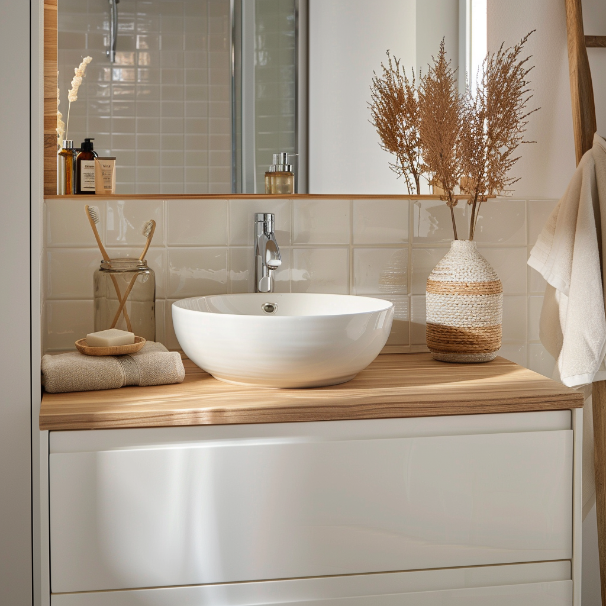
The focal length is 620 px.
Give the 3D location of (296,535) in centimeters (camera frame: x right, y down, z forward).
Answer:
(-1, 36, 96)

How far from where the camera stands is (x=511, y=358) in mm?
1451

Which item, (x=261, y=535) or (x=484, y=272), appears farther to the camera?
(x=484, y=272)

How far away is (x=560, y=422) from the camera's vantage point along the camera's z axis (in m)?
1.02

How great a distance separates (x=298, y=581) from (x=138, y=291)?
0.62 m

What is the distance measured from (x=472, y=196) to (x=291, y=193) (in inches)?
15.4

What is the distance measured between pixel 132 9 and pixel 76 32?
0.41 ft

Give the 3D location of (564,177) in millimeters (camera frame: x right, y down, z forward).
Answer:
(618, -295, 1452)

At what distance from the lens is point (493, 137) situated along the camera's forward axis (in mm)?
1194

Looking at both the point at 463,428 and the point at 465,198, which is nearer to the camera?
the point at 463,428

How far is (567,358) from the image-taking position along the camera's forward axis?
128 centimetres

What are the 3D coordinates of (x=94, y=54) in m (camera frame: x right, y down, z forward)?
(-0.43, -0.52, 1.28)

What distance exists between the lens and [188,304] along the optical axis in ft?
3.86

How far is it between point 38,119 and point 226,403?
514 millimetres

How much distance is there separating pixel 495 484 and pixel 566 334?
440 mm

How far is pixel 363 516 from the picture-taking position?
3.18 feet

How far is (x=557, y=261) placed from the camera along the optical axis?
4.29 ft

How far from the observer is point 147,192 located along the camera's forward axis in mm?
1322

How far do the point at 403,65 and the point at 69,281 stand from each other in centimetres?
88

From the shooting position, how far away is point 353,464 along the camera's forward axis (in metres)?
0.96

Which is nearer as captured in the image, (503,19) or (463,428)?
(463,428)
